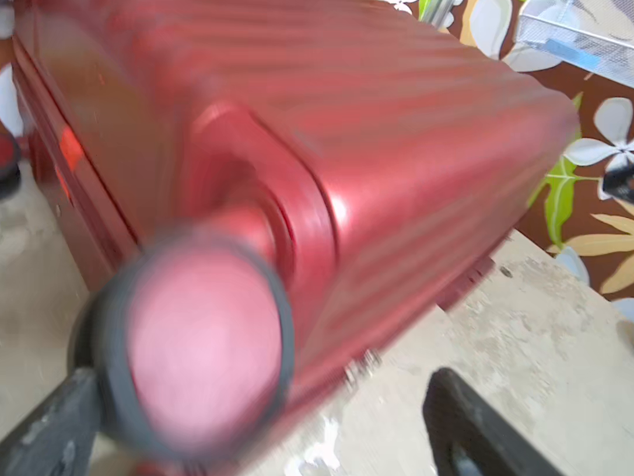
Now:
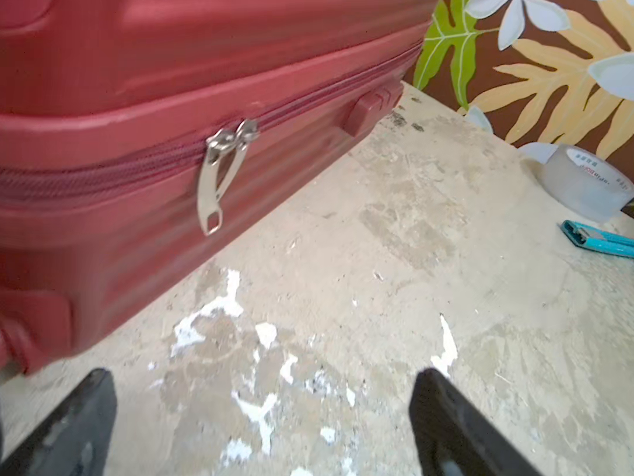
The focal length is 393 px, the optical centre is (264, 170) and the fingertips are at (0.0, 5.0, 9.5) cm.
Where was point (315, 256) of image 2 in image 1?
[401, 414]
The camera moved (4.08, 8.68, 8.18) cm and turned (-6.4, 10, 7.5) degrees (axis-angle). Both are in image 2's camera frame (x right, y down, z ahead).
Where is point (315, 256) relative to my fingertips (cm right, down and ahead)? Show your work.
In image 1: (401, 414)
Lens distortion: small, but non-square pixels can throw off triangulation
Depth by eye ≈ 30.7 cm
Right of the camera ≈ 4.0 cm
Down from the camera ≈ 6.2 cm
Offset = (right, down, depth) - fingertips = (4.0, 6.2, 30.7) - (0.0, 5.0, 9.5) = (4.0, 1.2, 21.2) cm
If I closed now, would that point be between the fingertips? no
